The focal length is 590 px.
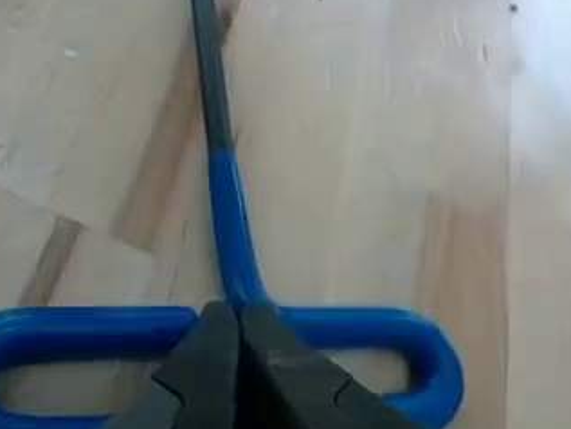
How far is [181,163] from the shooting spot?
142 mm

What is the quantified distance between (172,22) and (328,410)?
0.405 ft

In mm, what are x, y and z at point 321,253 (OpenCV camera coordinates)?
(9, 10, 153)

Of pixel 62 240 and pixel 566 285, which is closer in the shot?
pixel 62 240

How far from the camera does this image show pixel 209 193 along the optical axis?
143mm

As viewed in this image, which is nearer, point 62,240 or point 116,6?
point 62,240

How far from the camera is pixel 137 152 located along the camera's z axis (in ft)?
0.448

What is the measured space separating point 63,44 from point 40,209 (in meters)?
0.045

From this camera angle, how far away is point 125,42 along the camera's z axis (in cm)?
14.8

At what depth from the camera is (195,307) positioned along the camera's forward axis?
12.9cm

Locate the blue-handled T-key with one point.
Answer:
(229, 228)

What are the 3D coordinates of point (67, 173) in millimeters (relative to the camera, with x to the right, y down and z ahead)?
(-49, -9, 124)

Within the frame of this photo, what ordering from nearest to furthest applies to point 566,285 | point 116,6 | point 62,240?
point 62,240
point 116,6
point 566,285

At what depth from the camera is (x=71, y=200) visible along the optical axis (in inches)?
4.81

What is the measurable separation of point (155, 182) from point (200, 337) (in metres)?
0.058

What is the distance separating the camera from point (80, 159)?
0.128 meters

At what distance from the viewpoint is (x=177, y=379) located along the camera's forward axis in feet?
0.237
